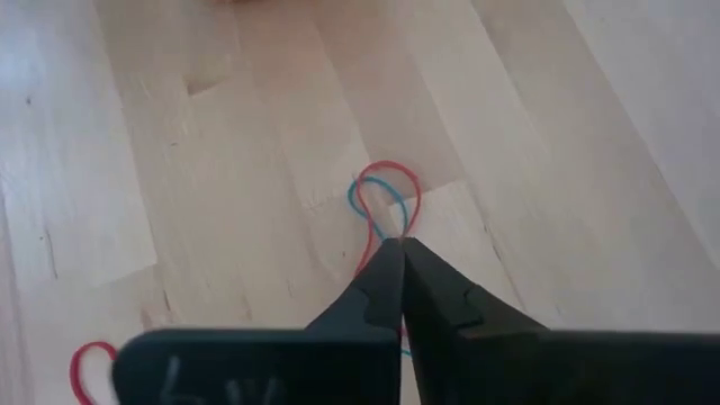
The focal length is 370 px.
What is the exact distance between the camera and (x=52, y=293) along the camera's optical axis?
0.220 meters

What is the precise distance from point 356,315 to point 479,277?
14.5cm

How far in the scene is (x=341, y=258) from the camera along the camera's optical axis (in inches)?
8.00

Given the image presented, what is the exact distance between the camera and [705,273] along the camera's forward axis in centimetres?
18.0

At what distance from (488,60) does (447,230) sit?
10.5cm

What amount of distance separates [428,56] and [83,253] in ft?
0.795

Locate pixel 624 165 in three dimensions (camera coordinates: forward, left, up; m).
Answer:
(0.194, -0.143, 0.019)

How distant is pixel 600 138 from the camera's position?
7.80 inches

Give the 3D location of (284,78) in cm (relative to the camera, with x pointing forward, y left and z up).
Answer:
(22.9, 4.6, 7.8)

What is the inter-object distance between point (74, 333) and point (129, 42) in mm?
191

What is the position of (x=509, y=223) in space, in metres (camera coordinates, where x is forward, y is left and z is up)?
(0.196, -0.082, -0.012)

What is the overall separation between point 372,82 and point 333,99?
0.026 meters

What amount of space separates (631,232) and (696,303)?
4.3 centimetres

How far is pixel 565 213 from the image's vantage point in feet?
0.633

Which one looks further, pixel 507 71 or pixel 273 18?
pixel 273 18

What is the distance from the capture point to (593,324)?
0.181m

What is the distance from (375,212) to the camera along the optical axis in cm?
20.6

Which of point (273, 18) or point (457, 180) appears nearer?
point (457, 180)

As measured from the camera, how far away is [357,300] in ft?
0.227

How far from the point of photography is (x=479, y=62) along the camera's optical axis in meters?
0.216

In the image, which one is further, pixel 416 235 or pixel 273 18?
pixel 273 18
